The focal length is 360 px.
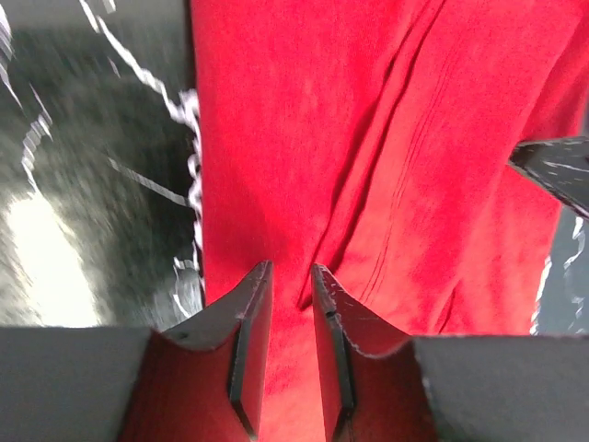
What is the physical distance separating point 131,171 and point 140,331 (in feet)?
0.371

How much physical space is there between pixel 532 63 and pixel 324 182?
0.136 meters

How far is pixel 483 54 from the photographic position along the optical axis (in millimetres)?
173

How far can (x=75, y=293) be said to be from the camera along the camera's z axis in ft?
0.450

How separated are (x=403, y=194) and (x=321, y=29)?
84 millimetres

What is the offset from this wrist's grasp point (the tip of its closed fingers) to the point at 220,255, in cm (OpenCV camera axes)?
(-3.0, -0.6, 0.3)

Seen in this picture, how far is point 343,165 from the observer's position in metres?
0.159

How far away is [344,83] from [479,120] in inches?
3.24

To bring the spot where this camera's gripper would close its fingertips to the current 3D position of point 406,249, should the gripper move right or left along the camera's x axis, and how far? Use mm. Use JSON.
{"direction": "right", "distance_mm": 59}

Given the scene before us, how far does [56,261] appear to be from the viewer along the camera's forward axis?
0.431 feet

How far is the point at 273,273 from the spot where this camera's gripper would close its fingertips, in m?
0.014

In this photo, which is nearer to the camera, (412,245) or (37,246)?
(37,246)

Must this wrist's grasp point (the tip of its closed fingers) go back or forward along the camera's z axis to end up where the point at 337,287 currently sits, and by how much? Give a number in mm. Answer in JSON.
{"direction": "back", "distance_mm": 38}

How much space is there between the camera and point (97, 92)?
12.2cm

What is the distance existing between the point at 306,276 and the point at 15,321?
0.378ft

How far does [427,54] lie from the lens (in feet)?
0.527

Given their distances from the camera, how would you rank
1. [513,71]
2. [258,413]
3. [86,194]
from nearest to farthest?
[258,413]
[86,194]
[513,71]

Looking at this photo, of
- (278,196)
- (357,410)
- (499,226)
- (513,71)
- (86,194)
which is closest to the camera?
(357,410)

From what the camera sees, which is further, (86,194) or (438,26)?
(438,26)

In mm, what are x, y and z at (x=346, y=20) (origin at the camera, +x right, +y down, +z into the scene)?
(20, -81, 141)

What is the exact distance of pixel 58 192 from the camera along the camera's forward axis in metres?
0.126

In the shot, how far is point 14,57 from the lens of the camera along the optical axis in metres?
0.111

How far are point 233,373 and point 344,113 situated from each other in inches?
4.67

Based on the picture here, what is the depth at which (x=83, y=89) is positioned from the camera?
12.0 centimetres

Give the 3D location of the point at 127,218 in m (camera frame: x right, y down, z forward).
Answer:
(-0.065, -0.002, 0.137)

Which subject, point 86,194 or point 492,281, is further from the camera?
point 492,281

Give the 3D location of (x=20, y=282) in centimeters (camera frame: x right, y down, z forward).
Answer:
(-10.0, 2.1, 12.9)
